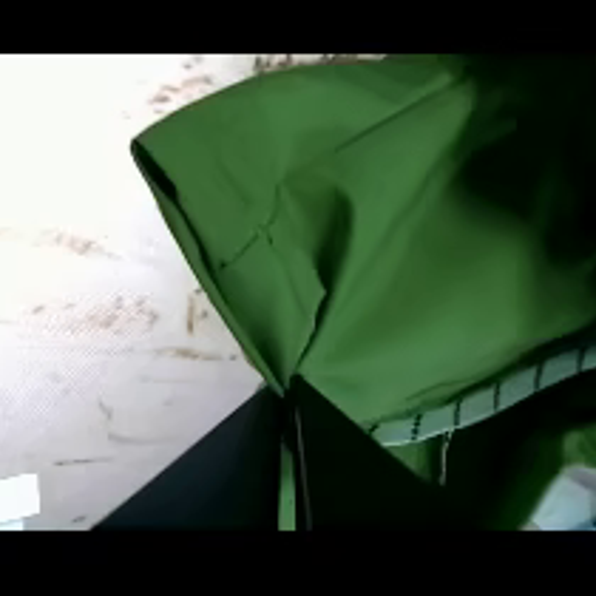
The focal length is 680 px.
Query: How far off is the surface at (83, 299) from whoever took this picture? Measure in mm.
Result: 229 millimeters
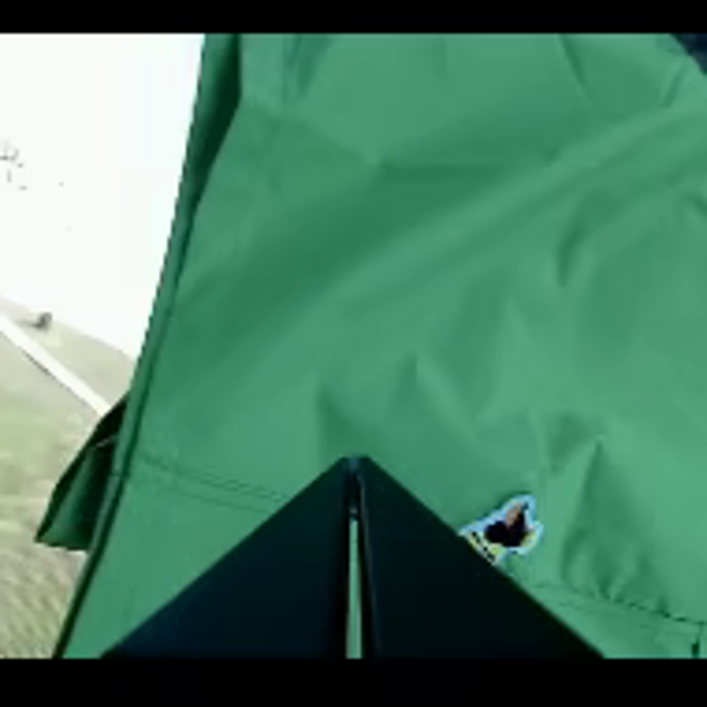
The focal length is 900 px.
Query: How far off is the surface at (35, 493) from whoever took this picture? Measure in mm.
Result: 294 millimeters
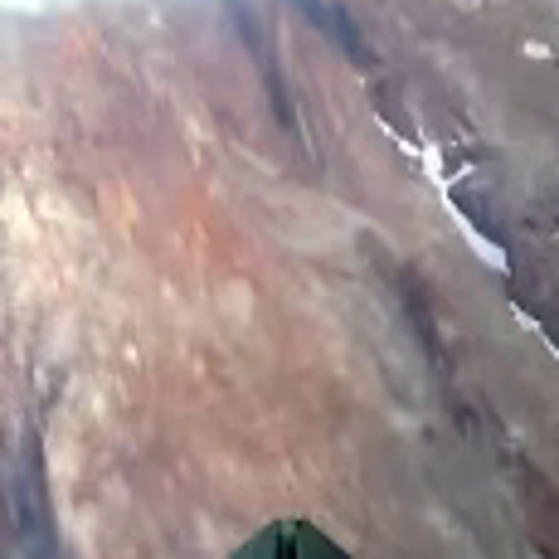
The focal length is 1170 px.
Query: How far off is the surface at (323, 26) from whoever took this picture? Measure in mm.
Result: 360 millimeters
